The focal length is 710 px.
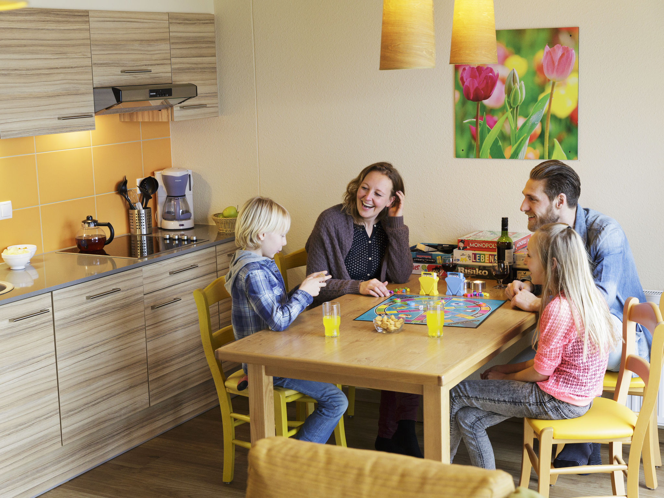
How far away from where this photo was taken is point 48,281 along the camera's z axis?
9.66ft

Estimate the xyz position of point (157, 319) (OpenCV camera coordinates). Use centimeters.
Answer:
(-84, 34, 343)

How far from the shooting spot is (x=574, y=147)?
3311 millimetres

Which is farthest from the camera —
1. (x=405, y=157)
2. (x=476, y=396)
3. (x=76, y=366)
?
(x=405, y=157)

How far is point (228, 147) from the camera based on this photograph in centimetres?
415

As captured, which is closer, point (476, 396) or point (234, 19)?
point (476, 396)

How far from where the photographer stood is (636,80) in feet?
10.3

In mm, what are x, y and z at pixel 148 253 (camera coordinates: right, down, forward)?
(-895, 23, 3469)

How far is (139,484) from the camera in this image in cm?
300

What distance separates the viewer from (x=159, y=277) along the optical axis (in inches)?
134

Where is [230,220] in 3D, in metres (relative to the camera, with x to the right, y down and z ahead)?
(-0.56, -0.16, 3.92)

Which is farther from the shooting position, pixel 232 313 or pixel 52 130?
pixel 52 130

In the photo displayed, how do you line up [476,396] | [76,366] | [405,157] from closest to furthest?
[476,396]
[76,366]
[405,157]

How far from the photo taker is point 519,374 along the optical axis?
2416mm

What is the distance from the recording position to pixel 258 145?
4.06 metres

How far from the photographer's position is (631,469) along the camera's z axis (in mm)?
2324

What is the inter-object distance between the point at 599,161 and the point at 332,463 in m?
2.47

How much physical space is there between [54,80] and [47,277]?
0.87 m

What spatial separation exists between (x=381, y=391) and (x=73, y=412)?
4.41ft

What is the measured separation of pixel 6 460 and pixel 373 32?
2594 millimetres

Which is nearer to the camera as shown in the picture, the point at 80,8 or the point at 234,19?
the point at 80,8

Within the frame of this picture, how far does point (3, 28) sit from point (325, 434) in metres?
2.07

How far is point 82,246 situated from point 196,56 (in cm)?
124
